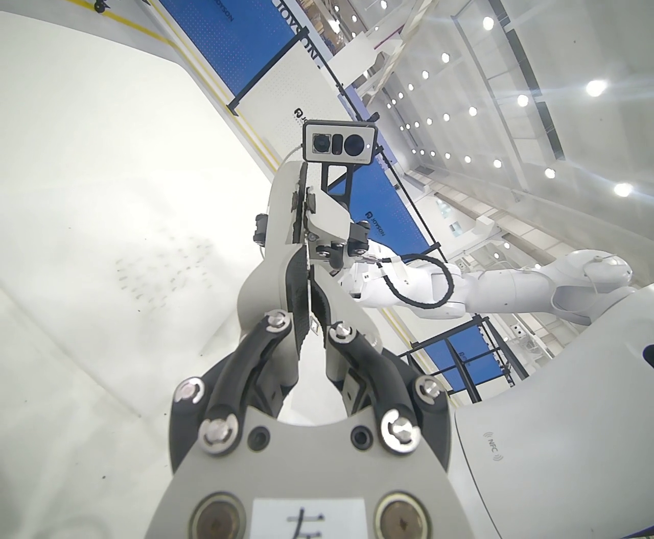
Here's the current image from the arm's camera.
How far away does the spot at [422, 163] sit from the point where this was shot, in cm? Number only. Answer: 779.7
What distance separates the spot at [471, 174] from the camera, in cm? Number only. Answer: 708.8
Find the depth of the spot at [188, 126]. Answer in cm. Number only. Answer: 44.8
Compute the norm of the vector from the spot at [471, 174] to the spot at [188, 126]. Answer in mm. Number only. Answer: 8594
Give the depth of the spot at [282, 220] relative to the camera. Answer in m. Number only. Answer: 0.139
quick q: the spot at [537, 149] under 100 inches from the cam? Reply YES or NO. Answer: NO
